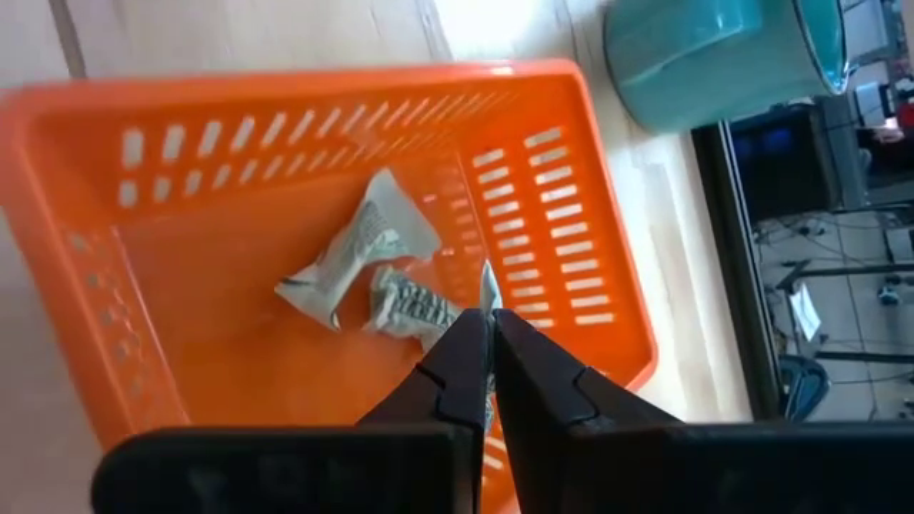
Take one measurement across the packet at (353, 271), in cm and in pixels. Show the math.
True size ≈ 5.0 cm
Endpoints: (312, 317), (413, 204)
Size in pixels = √((413 − 312)² + (317 − 204)²) = 152 px
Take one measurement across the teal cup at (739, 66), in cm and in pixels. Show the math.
True size ≈ 13.7 cm
Endpoints: (609, 66), (847, 66)
Size in pixels = 847 − 609 = 238 px
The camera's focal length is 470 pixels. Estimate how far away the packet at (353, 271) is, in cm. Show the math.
Depth = focal length × true size / size in pixels = 470 × 5.0 / 152 = 15.5 cm
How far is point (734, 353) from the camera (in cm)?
34.8
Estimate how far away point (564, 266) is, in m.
0.179
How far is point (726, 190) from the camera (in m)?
0.341
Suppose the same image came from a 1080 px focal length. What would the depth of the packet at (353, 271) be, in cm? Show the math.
Depth = focal length × true size / size in pixels = 1080 × 5.0 / 152 = 35.5 cm
